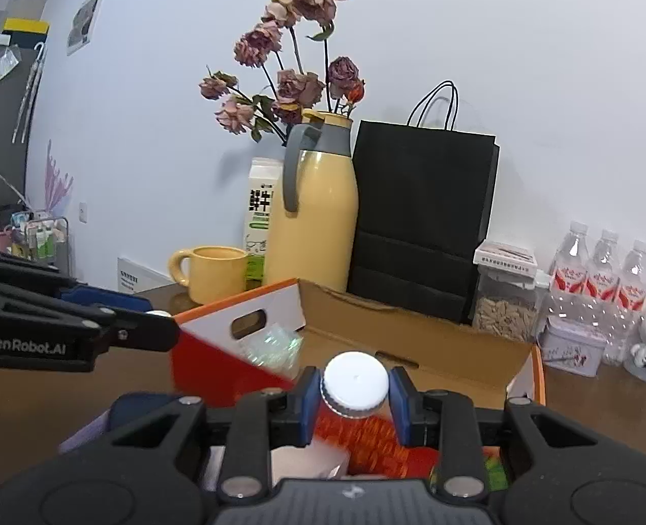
The camera sees the spot at pixel (258,213) at a depth of 27.3 inches.
The range from the camera to the spot at pixel (349,123) is 22.1 inches.
Relative to the camera, the spot at pixel (43,410) sits at a depth of 10.1 inches.
The spot at pixel (65,203) has a depth from the camera of 61.4 inches.
The spot at pixel (233,360) has a depth from the camera of 11.4 inches.
The distance between the camera and the spot at pixel (137,289) comes out to 49.0 inches.
The distance separating the spot at pixel (65,203) and the spot at pixel (258,213) is roughly 58.0 inches.
